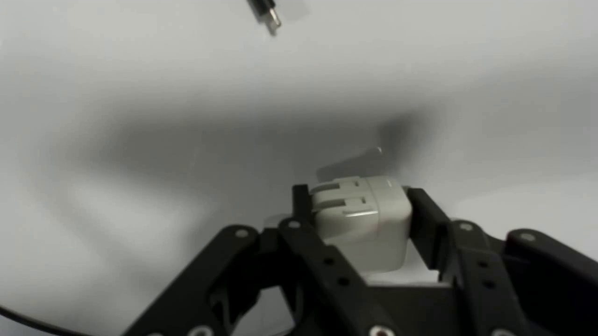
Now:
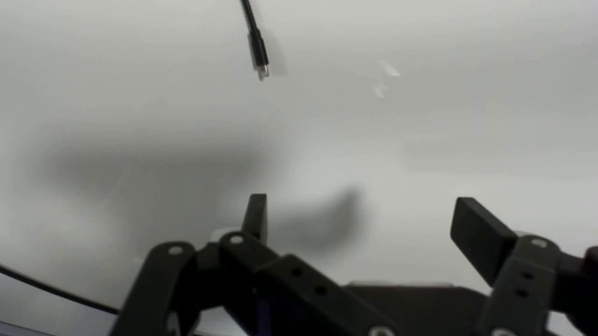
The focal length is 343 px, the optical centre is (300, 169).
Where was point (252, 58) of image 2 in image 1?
[252, 7]
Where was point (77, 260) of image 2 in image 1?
[142, 305]
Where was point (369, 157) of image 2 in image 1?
[470, 104]
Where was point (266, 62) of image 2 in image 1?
[271, 5]
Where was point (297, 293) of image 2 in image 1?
on the gripper
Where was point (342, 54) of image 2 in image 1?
out of view
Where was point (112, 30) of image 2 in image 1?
[59, 31]
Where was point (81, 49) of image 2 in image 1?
[35, 70]
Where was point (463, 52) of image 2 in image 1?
out of view
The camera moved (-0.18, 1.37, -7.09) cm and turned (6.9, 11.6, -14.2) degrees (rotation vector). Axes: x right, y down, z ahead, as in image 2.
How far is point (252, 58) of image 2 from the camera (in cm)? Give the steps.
Same point in image 1: (252, 7)
Lens distortion: small
With the camera's turn undone = (252, 7) rotated by (-6.9, -11.6, 14.2) degrees = (220, 35)
Disparity in x = 220 - 252 = -32 px
Pixels from centre = 220 - 300 = -80 px
Depth = (focal length * move right - pixels from centre * move ahead) / disparity = (343 * (-0.18) - (-80) * (-7.09)) / (-32) = (-61.74 - 567.2) / (-32) = -628.94 / (-32) = 19.7 cm
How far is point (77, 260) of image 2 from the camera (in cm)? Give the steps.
Same point in image 1: (142, 305)
Lens distortion: small
With the camera's turn undone = (142, 305) rotated by (-6.9, -11.6, 14.2) degrees = (-6, 316)
Disparity in x = -6 - 77 = -83 px
Pixels from centre = -6 - 300 = -306 px
Depth = (focal length * move right - pixels from centre * move ahead) / disparity = (343 * (-0.18) - (-306) * (-7.09)) / (-83) = (-61.74 - 2169.54) / (-83) = -2231.28 / (-83) = 26.9 cm
